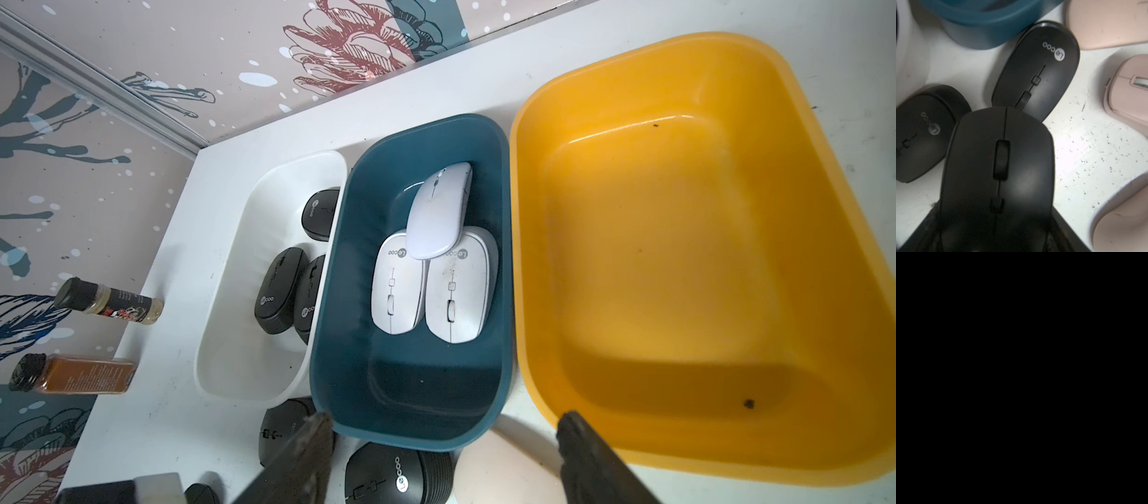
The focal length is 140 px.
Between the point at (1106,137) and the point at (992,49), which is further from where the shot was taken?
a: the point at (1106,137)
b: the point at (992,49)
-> a
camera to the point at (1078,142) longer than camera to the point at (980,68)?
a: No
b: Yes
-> b
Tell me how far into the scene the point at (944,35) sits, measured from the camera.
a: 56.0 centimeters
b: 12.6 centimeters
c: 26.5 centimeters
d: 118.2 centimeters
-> b
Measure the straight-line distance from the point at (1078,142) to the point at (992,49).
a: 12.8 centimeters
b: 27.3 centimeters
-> a
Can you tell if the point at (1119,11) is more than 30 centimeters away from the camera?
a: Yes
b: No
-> b
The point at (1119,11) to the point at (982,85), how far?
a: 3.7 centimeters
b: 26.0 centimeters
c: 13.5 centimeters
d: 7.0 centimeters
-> c
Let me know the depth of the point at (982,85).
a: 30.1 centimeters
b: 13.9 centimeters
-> b
